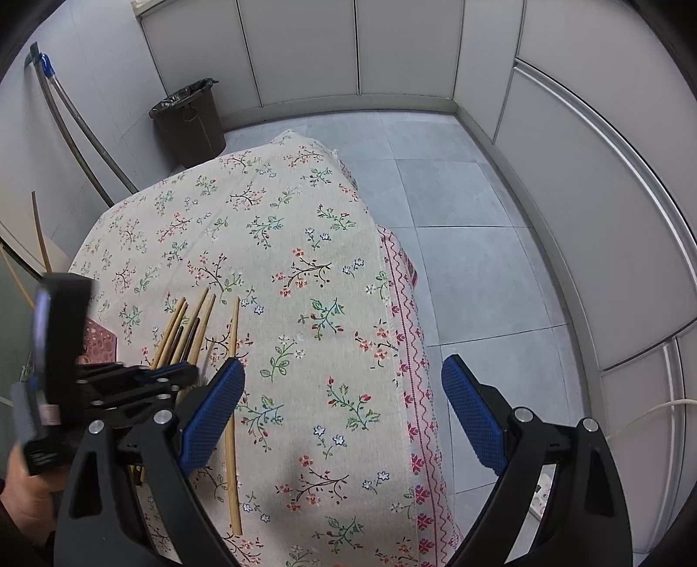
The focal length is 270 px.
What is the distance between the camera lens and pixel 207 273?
28.2 centimetres

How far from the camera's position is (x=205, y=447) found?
6.9 cm

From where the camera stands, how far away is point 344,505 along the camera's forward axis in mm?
166

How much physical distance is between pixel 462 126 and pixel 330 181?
93.6 cm

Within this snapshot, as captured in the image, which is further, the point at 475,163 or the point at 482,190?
the point at 475,163

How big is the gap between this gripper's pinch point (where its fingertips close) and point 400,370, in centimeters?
10.4

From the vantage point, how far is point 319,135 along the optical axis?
0.883m

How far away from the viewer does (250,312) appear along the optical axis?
0.844 feet

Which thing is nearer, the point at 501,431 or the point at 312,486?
the point at 501,431

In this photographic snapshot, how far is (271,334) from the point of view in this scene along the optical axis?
24.7cm

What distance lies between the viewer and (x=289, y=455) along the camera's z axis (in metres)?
0.191

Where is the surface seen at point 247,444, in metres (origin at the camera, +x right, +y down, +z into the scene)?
(-0.084, 0.136, 0.196)

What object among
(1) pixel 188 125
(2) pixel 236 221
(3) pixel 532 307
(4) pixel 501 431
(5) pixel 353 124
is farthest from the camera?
(5) pixel 353 124

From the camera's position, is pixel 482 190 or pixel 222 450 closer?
pixel 222 450

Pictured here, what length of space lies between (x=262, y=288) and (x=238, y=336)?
5.5cm

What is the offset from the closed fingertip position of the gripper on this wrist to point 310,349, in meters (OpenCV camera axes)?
(-0.031, 0.018, 0.107)

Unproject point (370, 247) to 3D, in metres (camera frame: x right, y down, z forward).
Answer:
(0.028, -0.044, 0.282)

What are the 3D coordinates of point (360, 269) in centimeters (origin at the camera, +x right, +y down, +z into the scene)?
(1.7, -1.9, 27.1)

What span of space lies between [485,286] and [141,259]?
25.91 inches

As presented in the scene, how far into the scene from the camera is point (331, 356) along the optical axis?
0.230 meters

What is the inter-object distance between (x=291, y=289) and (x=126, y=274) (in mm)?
262

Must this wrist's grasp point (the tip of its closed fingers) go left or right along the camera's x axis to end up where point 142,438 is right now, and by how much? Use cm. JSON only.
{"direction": "left", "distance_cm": 6.0}

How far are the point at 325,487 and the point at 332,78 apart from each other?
1.171m

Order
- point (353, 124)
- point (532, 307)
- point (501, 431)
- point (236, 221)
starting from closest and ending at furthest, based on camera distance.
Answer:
1. point (501, 431)
2. point (236, 221)
3. point (532, 307)
4. point (353, 124)

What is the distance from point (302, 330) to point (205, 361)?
0.346 feet

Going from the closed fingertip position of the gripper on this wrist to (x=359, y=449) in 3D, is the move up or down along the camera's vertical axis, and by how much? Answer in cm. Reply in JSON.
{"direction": "down", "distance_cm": 9.2}

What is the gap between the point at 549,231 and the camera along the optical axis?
1.685 ft
